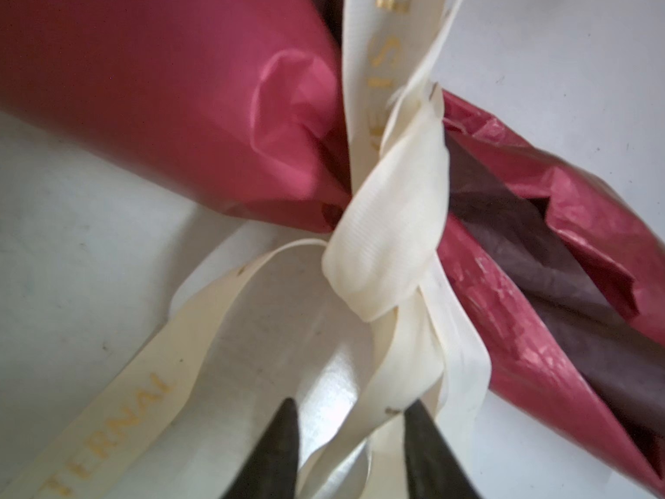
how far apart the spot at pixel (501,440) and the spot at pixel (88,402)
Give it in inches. 7.3in
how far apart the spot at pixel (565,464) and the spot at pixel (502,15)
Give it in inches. 9.3in
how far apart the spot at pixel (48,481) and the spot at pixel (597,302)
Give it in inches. 7.9in
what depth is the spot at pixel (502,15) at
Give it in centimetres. 15.0cm
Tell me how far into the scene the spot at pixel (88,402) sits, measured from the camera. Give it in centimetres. 11.0cm
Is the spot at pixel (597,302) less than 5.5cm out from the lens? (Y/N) N
